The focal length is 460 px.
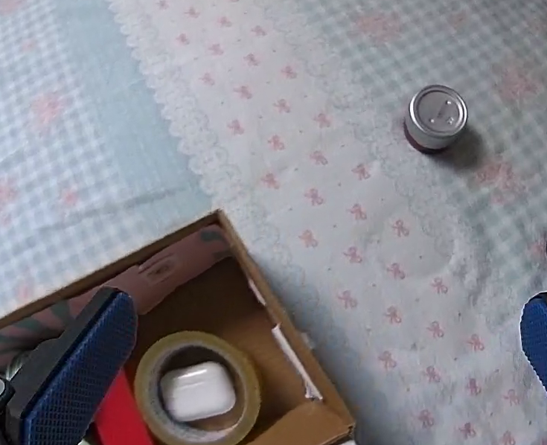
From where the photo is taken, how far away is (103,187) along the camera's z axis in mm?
404

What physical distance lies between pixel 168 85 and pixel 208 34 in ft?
0.23

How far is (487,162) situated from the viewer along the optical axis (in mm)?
395

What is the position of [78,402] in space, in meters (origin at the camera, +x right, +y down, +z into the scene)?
(-0.044, 0.041, 0.091)

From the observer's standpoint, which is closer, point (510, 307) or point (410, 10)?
point (510, 307)

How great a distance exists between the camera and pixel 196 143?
0.41 m

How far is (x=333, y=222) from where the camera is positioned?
39.0 centimetres

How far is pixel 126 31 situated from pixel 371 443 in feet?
1.53

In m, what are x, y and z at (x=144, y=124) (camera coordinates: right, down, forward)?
(-0.125, -0.090, 0.420)

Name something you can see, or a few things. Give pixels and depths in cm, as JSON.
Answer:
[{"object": "cardboard box", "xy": [301, 423], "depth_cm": 30.1}]

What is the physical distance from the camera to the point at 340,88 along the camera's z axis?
0.42 meters

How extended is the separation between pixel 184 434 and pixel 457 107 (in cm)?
35.3

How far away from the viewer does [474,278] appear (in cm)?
36.9

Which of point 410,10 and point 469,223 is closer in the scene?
point 469,223

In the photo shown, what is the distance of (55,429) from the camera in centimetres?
8.0

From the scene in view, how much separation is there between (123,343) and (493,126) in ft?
1.32

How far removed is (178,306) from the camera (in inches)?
14.61

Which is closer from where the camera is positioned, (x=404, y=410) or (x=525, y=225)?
(x=404, y=410)
